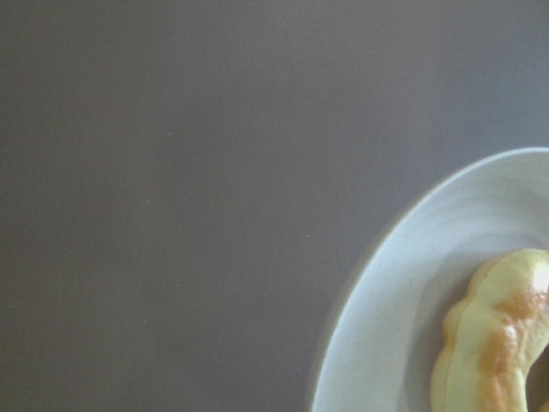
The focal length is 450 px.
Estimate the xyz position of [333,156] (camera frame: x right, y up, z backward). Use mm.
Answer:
(41, 34, -311)

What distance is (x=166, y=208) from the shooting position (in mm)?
269

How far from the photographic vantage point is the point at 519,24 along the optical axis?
38.4 centimetres

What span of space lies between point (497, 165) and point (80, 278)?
0.713 ft

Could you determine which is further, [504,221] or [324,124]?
[324,124]

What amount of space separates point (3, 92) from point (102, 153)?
0.060 m

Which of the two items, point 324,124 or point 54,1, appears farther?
point 324,124

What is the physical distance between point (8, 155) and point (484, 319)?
0.245 m

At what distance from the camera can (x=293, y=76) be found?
1.005 feet

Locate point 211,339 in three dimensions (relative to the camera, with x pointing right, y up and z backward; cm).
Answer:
(-3.8, -8.0, -27.1)

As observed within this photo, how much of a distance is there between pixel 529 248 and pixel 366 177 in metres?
0.132

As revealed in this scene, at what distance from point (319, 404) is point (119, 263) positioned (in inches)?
5.65

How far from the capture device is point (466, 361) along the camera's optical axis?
17.3 cm

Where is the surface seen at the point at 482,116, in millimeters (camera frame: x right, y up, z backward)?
(166, 72, -360)

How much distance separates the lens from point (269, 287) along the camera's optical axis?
0.942ft

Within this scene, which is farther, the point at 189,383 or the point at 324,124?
the point at 324,124

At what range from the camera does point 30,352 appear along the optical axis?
239 millimetres

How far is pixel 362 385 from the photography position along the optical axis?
0.175 metres

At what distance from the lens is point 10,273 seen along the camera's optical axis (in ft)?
0.782

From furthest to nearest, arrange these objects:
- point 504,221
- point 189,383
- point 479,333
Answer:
point 189,383 > point 504,221 > point 479,333

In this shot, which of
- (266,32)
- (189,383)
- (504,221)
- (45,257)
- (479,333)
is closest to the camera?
(479,333)

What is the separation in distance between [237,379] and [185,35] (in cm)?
21.5

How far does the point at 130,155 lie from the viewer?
265 millimetres
